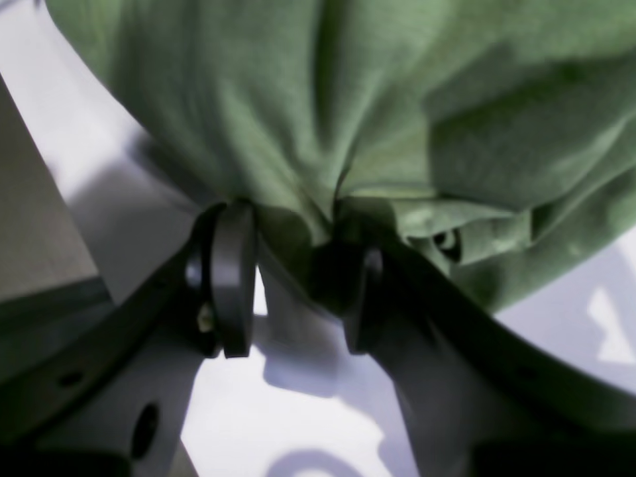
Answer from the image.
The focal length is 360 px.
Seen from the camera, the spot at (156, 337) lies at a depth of 67mm.
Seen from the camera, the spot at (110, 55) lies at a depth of 108mm.
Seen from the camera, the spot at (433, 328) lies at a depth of 68mm.
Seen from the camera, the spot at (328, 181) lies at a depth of 107mm.
